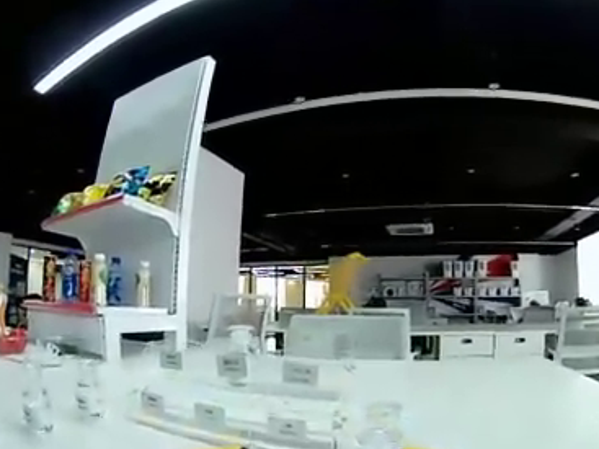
Input: Depth estimate for the point at (x=547, y=271), please. Report lengths in centimeters.
Output: 487
Input: If I drew a straight line from the point at (x=417, y=413) to the point at (x=547, y=271), how long would it be, in centimeters?
Output: 602
Input: What depth would a depth sensor at the camera report for the point at (x=537, y=116), in centimeters?
Output: 271
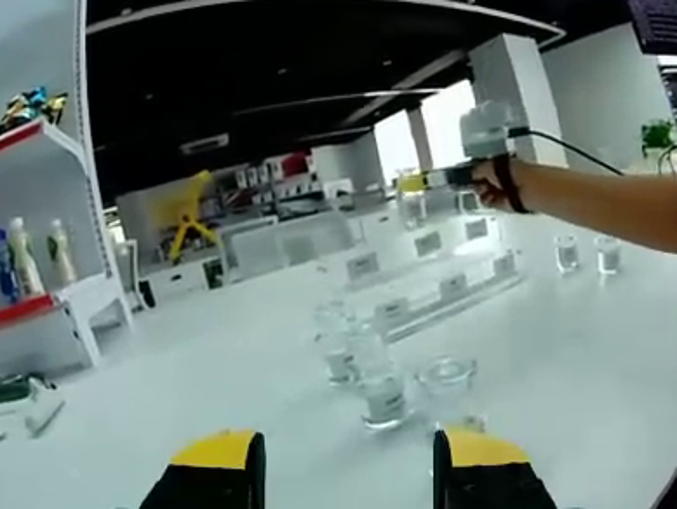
Input: Depth estimate for the point at (x=268, y=180), please. Report lengths in centimeters.
Output: 570
Input: If I drew a straight line from the point at (x=133, y=333) to the point at (x=268, y=180), how long would it be, in centimeters?
Output: 509
Input: What depth would a depth sensor at the camera report for the point at (x=623, y=483), in centimeters?
Output: 15
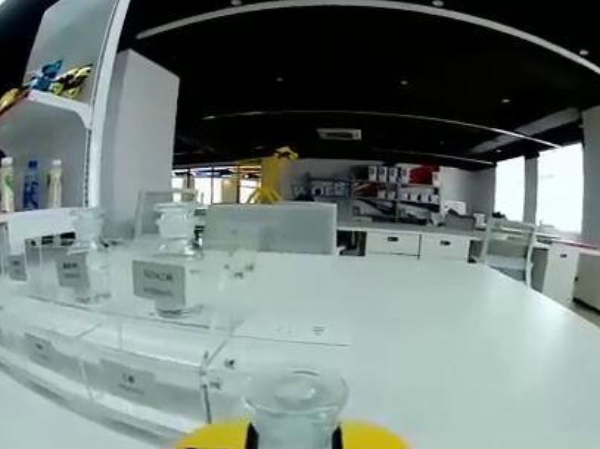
Input: Depth estimate for the point at (x=134, y=145), please. Report lengths in centimeters.
Output: 279
Input: If I drew a straight line from the point at (x=466, y=277) to the point at (x=161, y=87), how long would it be, in centimeters?
Output: 362
Input: What depth would a depth sensor at the camera report for the point at (x=161, y=87), in centimeters?
Output: 313
